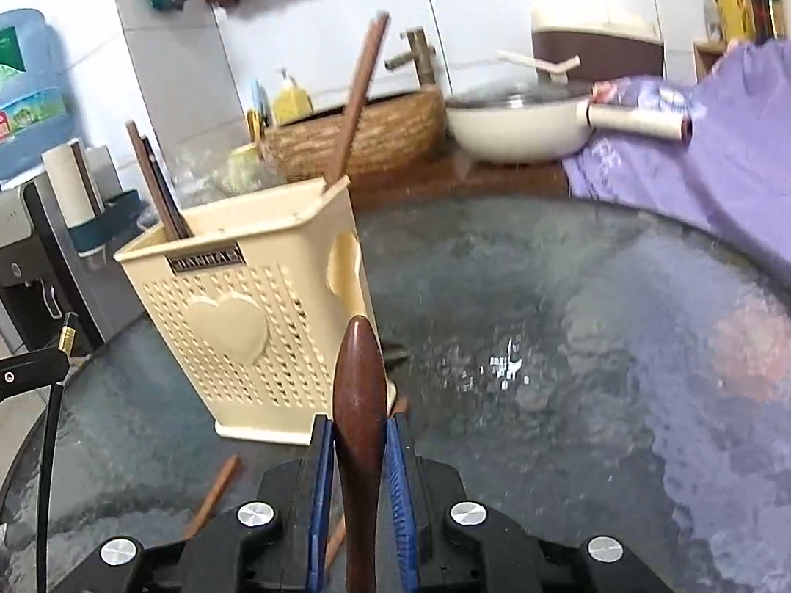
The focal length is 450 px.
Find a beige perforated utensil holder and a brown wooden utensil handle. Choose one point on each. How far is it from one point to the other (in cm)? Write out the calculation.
Beige perforated utensil holder: at (253, 302), depth ≈ 23.8 cm
Brown wooden utensil handle: at (359, 378), depth ≈ 12.2 cm
Difference across the image ≈ 6.0 cm
Depth difference = 23.8 - 12.2 = 11.6 cm
Distance = √(difference across the image² + depth difference²) = √(6.0² + 11.6²) = 13.1 cm
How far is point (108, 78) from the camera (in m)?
0.820
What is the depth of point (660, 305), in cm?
31.9
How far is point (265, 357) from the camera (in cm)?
26.4
